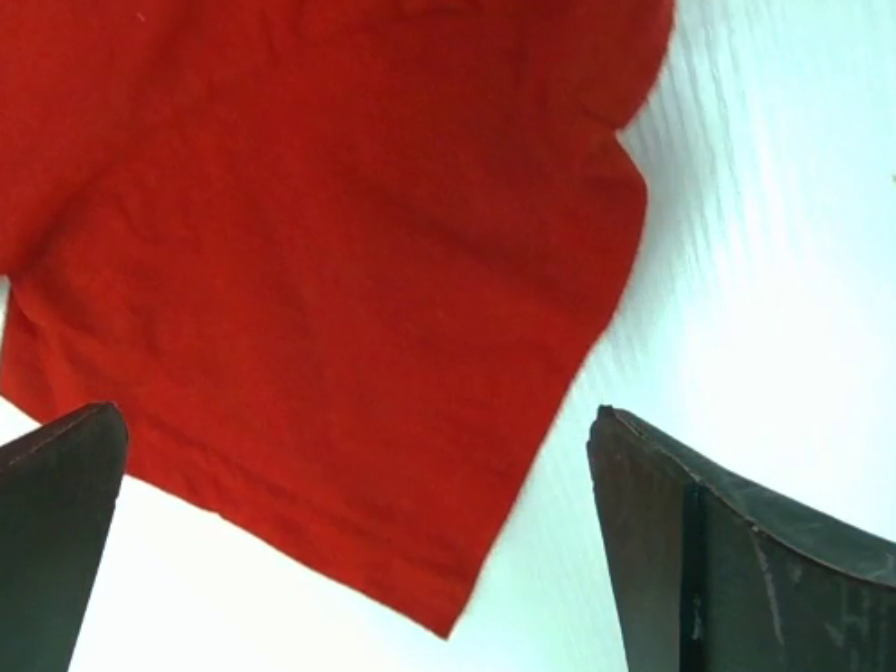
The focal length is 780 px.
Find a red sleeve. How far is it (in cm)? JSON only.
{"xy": [324, 282], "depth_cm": 21.8}
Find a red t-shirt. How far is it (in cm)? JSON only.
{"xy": [239, 118], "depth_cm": 20.9}
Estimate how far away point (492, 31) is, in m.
0.187
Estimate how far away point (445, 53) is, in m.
0.191
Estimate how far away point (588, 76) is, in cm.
18.4
